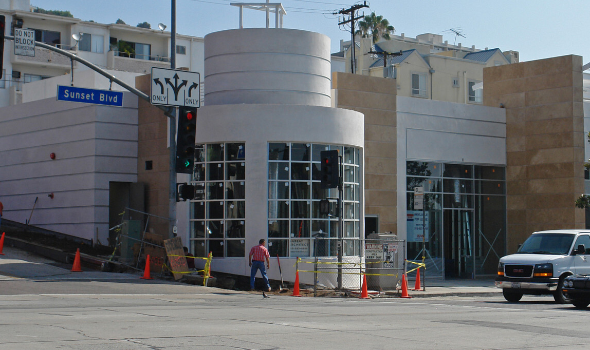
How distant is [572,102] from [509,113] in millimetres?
3156

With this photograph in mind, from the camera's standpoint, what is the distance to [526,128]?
123 ft

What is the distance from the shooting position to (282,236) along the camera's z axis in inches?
1116

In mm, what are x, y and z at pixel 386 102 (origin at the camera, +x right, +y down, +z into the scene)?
(3525, -2792, 33632)

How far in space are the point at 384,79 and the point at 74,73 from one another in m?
20.8

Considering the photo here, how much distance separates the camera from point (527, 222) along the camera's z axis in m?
37.0

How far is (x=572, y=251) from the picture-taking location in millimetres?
24127

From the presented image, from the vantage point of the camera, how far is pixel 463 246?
122ft

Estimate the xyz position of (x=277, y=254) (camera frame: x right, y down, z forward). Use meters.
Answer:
(-0.55, 2.53, 28.21)

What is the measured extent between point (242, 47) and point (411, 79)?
41508 mm

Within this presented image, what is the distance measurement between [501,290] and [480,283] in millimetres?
3834

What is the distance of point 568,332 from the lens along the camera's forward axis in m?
15.7

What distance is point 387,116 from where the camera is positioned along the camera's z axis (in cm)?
3370

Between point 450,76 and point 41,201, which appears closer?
point 41,201

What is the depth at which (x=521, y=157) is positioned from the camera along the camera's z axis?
3756 cm

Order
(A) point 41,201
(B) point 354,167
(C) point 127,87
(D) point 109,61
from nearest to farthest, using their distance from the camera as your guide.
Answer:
(C) point 127,87
(B) point 354,167
(A) point 41,201
(D) point 109,61

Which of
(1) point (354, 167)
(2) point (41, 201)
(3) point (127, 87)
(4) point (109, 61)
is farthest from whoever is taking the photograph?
(4) point (109, 61)

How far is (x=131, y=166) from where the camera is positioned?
33.6 m

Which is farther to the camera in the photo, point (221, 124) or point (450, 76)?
point (450, 76)

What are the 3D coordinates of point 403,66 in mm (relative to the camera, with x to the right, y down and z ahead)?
(8647, -8658, 69424)

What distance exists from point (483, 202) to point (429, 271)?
4.46m

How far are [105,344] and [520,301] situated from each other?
16.0 metres
